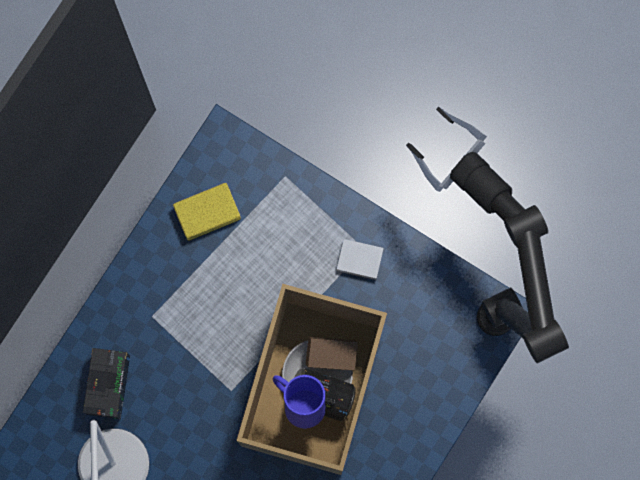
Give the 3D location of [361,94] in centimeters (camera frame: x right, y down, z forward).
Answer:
(9.5, -33.4, 458.0)

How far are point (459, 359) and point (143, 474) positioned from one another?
2.127 ft

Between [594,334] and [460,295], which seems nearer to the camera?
[460,295]

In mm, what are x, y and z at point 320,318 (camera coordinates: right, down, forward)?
(1, 153, 3884)

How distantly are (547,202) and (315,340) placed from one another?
0.962m

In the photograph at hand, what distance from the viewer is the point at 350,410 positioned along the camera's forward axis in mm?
3761

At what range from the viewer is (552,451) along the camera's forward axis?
4.458m

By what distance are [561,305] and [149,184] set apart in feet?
3.195

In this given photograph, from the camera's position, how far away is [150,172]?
4.554 meters

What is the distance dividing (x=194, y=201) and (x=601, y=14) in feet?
4.051

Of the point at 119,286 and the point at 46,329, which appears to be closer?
the point at 119,286

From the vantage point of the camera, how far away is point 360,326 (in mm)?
3882

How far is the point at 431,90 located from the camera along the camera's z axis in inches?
180.38

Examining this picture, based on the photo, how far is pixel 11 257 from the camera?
161.06 inches

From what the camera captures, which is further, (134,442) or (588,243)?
(588,243)

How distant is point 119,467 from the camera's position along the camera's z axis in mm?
3828

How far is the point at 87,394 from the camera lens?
379.4 centimetres
